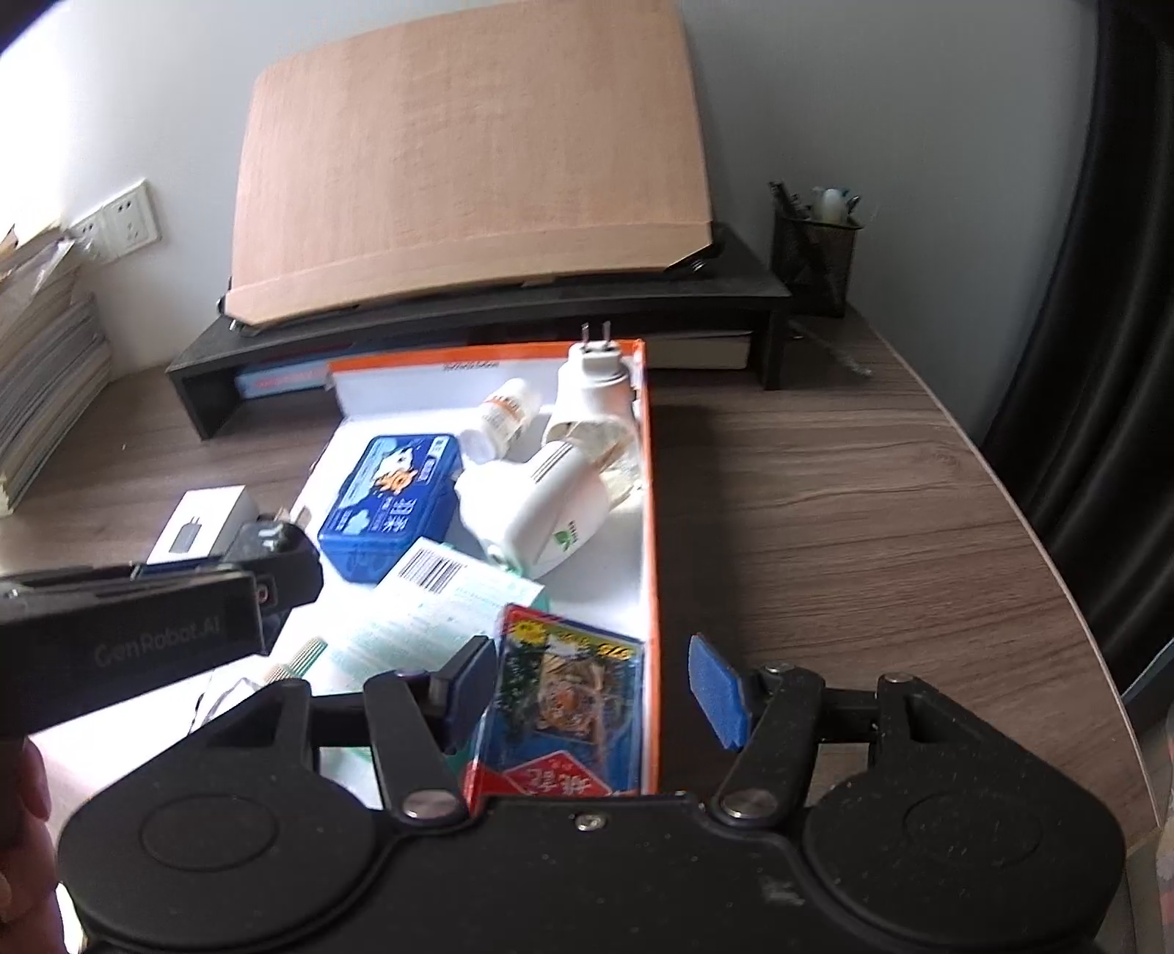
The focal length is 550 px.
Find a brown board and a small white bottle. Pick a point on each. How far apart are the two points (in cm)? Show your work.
Brown board: at (532, 137), depth ≈ 33.5 cm
Small white bottle: at (511, 409), depth ≈ 32.3 cm
Offset across the image ≈ 21.6 cm
Depth offset = 33.5 − 32.3 = 1.2 cm
Distance = √(offset across the image² + depth offset²) = √(21.6² + 1.2²) = 21.6 cm
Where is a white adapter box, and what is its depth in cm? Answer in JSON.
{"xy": [205, 521], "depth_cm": 28.1}
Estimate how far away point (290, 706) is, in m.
0.08
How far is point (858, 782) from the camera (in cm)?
5.6
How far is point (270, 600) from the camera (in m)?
0.14
